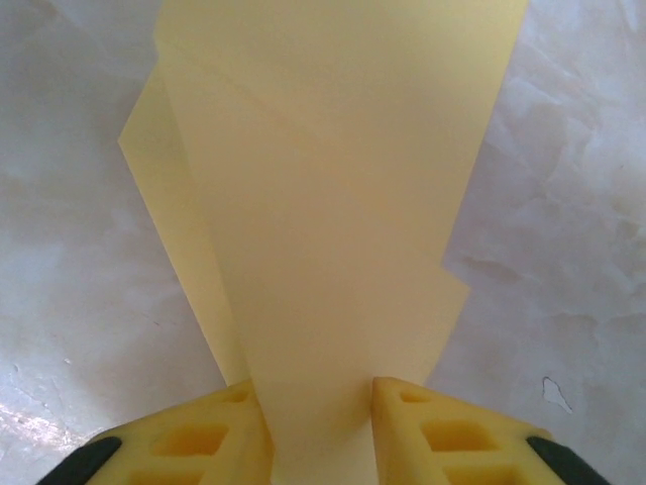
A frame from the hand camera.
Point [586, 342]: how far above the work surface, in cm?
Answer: 0.0 cm
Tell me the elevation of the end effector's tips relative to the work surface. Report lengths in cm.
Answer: 2.1 cm
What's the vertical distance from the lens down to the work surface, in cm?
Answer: 11.3 cm
